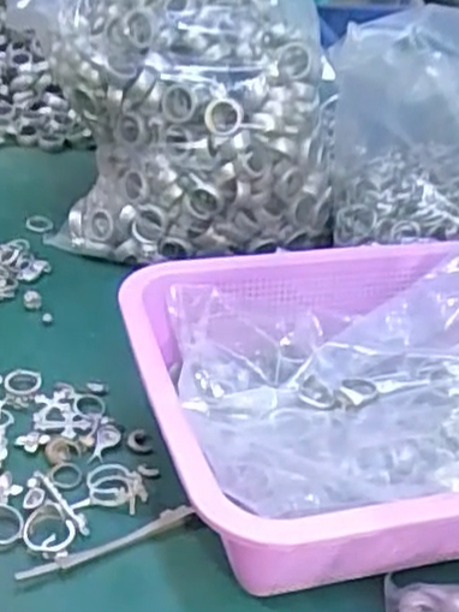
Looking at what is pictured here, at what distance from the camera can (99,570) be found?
39.2 centimetres

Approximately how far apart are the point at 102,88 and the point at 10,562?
0.328 m

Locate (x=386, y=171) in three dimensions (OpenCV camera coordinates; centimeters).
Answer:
(11.8, -10.0, 62.8)

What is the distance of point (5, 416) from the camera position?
475 millimetres

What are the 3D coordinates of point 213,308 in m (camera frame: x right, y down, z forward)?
(-0.010, 0.002, 0.484)

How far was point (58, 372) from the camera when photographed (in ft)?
1.688

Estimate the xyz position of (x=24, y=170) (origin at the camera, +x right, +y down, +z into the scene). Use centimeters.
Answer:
(-19.1, -12.6, 76.2)

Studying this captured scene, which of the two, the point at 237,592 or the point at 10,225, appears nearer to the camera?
the point at 237,592

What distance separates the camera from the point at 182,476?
13.45 inches

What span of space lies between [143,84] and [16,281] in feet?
0.552

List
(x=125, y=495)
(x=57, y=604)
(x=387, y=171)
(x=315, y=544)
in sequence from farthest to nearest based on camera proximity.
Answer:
(x=387, y=171)
(x=125, y=495)
(x=57, y=604)
(x=315, y=544)

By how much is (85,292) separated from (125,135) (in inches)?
4.59

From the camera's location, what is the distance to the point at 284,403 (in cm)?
45.7

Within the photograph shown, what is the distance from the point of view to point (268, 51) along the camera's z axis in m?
0.571

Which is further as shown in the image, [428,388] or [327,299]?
[327,299]

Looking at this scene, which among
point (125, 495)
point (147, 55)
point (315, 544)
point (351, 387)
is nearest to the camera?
point (315, 544)

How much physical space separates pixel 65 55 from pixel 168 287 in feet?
0.708

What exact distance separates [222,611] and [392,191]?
0.351 m

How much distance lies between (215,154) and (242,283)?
12.4 cm

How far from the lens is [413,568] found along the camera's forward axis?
1.331 feet

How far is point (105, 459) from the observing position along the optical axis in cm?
45.5

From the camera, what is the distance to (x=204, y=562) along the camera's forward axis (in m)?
0.406

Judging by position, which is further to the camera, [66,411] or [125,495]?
[66,411]
